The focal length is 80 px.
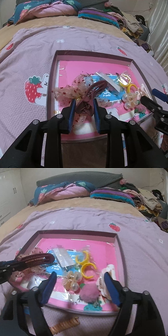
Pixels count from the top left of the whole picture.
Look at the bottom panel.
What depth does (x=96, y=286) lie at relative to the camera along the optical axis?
13.5cm

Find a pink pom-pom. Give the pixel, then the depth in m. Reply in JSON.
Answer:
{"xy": [90, 294], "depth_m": 0.125}

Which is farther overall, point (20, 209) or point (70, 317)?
point (20, 209)

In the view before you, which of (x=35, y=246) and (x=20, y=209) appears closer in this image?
(x=35, y=246)

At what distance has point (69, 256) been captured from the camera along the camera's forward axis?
212mm

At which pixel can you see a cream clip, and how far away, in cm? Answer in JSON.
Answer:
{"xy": [101, 283], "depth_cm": 14.5}

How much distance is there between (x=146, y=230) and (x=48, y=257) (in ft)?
1.565

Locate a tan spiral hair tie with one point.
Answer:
[64,325]

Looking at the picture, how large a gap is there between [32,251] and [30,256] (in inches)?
1.58

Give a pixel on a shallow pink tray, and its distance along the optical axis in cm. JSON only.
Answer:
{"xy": [121, 252], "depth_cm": 19.5}

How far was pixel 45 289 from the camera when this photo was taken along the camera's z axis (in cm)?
7.1

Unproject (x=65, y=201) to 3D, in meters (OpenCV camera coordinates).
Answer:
(-0.227, -0.633, 0.828)

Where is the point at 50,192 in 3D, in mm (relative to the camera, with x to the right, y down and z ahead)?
(-463, -856, 832)

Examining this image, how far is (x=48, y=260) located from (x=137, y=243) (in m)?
0.302

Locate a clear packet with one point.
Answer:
(64, 258)

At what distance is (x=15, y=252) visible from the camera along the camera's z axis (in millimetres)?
240

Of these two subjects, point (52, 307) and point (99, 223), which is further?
point (99, 223)

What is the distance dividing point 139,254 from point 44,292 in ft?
0.893

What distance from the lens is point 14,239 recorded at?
11.44 inches

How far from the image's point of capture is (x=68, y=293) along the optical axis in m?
0.155

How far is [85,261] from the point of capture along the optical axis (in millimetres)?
194

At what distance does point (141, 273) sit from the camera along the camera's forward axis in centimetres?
17.1
